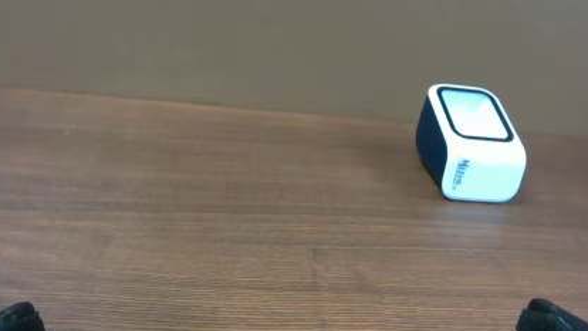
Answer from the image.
(1) What's the distance from my viewpoint to point (253, 257), in cm?
Solution: 37.0 centimetres
(2) Check if point (426, 33) is closer to camera than point (107, 158). (yes/no)
Solution: No
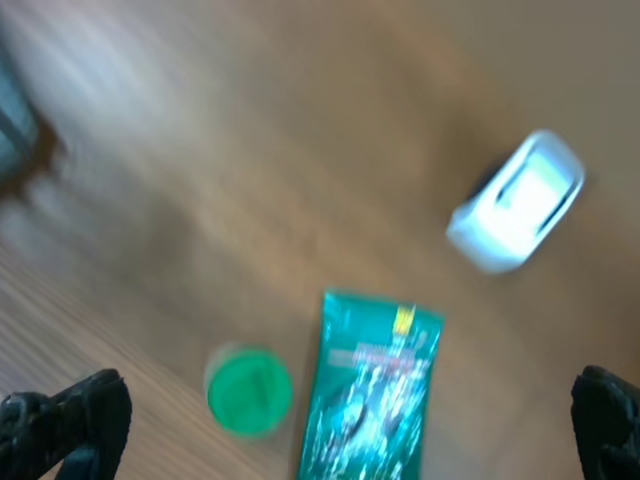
(3) What's the distance from my viewpoint to point (16, 218), in cm?
Solution: 39.0 centimetres
(4) Check if point (350, 340) is closer to camera than point (622, 402). (yes/no)
Solution: No
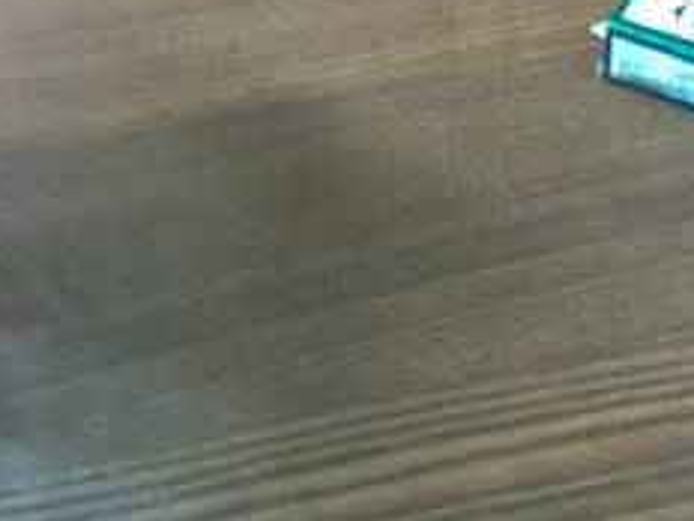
(5) What's the distance from my viewpoint to point (55, 235), in cm?
Solution: 32.0 centimetres
(6) Check if point (142, 43) is closer to camera than point (91, 256). (yes/no)
Solution: No
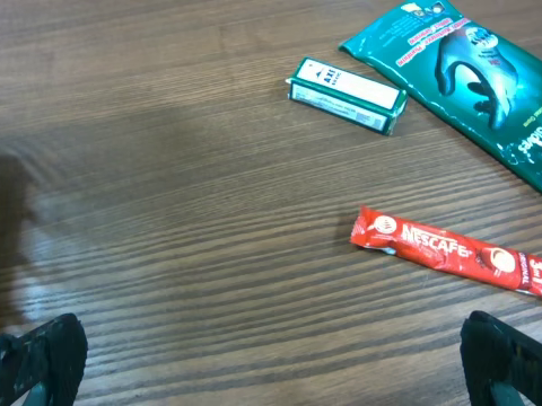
(7) What's the distance from my viewpoint to point (482, 190), in cm?
Solution: 28.3 centimetres
(8) Check if point (208, 299) is closer to camera than point (199, 20). (yes/no)
Solution: Yes
